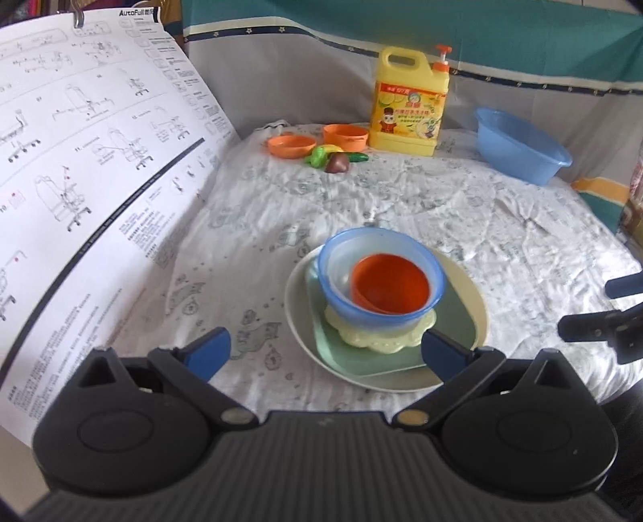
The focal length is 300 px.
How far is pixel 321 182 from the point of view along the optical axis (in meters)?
0.461

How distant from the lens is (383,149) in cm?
59.1

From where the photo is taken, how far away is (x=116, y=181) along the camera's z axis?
12.44 inches

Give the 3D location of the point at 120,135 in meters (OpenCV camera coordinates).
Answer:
(-0.301, -0.181, 0.340)

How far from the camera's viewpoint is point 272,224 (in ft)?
1.214

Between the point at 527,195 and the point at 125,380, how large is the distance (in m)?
0.675

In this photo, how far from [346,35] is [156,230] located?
25.19 inches

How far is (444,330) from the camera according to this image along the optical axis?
0.240 metres

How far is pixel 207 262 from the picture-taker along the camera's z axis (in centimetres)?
31.5

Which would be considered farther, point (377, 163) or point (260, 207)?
point (377, 163)

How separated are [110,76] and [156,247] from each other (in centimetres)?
33.4

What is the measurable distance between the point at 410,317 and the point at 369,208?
22.9 centimetres

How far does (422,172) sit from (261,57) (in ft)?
1.592

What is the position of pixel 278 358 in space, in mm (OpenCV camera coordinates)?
(-37, 81, 231)

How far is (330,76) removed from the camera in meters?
0.629

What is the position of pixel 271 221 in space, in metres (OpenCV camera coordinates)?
(-0.067, -0.046, 0.374)

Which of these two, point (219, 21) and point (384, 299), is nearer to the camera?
point (384, 299)

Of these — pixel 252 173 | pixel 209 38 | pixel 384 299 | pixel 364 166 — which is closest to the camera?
pixel 384 299

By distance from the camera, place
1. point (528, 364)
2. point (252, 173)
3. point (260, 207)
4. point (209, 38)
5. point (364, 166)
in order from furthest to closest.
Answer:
point (209, 38), point (364, 166), point (252, 173), point (260, 207), point (528, 364)

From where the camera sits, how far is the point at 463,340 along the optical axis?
225 mm

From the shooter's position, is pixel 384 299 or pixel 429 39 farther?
pixel 429 39

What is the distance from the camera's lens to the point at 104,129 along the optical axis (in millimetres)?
314

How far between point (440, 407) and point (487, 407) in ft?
0.040
